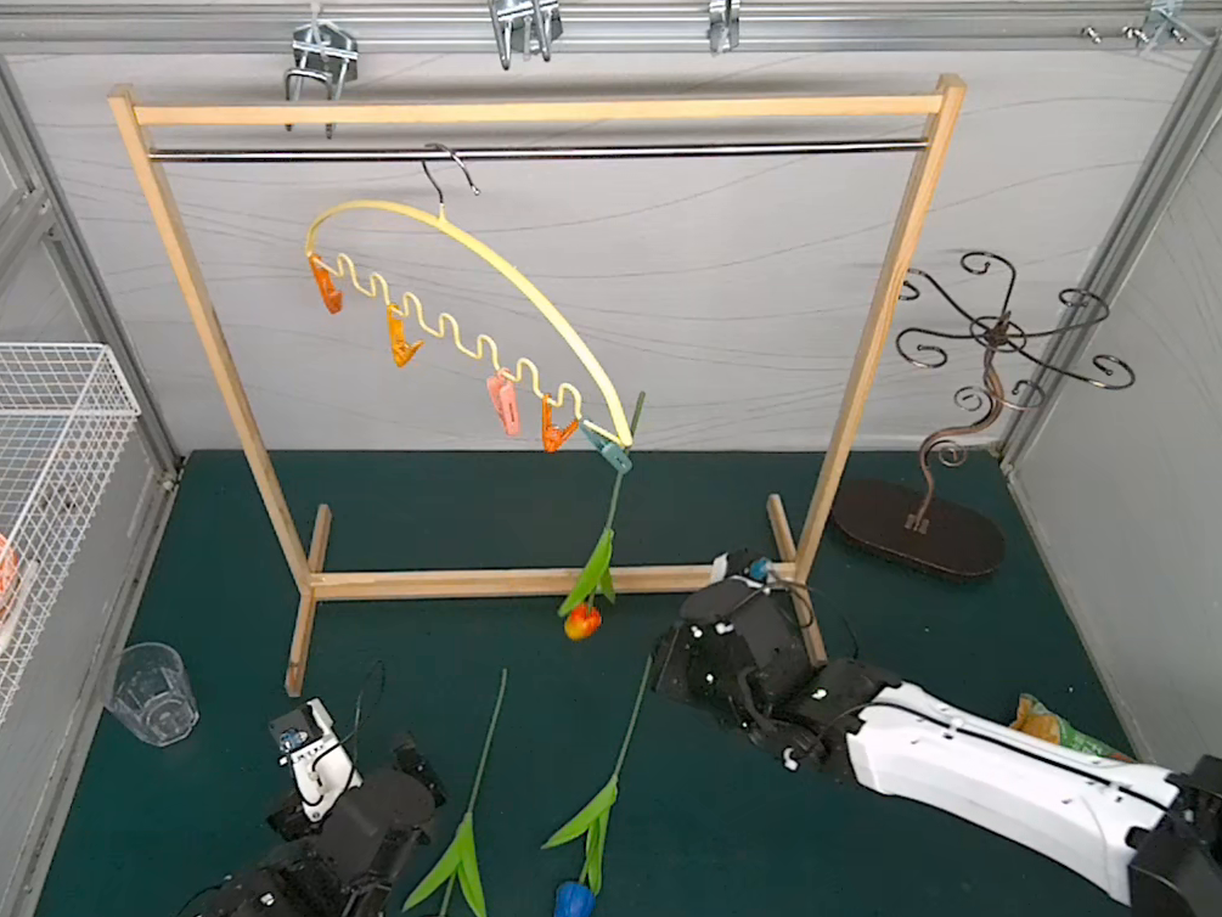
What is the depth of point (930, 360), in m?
0.867
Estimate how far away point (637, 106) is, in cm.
64.3
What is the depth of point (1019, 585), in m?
1.127
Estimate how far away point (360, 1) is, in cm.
82.0
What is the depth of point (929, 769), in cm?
55.2
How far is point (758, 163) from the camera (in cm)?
95.5
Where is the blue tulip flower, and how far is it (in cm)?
(575, 900), 82.5 cm
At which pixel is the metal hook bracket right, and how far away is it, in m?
(1165, 16), 0.786 m
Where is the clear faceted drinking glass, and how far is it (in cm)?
(155, 699), 98.4 cm
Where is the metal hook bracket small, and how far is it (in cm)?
(722, 21), 80.8 cm
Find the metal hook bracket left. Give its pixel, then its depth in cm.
(326, 50), 80.4 cm
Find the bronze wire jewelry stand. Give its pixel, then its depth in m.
(953, 538), 1.127 m
